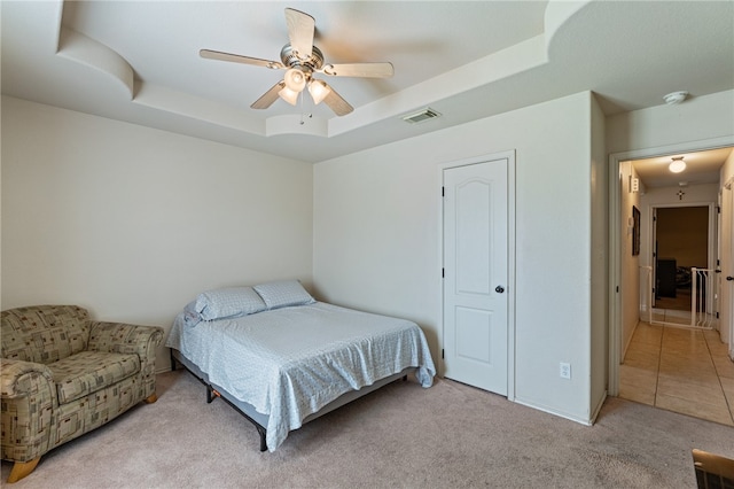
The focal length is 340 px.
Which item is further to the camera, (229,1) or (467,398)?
(467,398)

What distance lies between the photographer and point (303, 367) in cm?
221

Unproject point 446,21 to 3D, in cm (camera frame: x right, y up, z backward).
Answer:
(46, 130, -198)

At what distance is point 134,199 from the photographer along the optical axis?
3275mm

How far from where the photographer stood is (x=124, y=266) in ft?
10.6

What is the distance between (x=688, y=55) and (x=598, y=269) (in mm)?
1467

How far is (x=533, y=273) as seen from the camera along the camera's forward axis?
9.01ft

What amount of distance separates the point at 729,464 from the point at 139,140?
428 cm

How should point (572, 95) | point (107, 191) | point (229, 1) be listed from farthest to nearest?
point (107, 191) → point (572, 95) → point (229, 1)

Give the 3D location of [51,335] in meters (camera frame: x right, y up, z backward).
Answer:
(-2.36, -0.68, -2.55)

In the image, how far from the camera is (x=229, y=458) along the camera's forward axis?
210 cm

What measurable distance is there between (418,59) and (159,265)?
3.06 metres

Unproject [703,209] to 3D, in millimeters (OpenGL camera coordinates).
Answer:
(8685, 903, -8805)

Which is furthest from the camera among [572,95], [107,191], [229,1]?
[107,191]

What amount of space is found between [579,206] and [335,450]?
2.40 m

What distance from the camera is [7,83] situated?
2.44m

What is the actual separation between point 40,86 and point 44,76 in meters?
0.23

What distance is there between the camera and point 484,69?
2.38m

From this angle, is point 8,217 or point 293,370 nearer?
point 293,370

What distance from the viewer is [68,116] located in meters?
2.91

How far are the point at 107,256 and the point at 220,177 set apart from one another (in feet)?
4.41

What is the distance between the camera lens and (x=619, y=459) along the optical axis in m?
2.07

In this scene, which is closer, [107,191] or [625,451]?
[625,451]
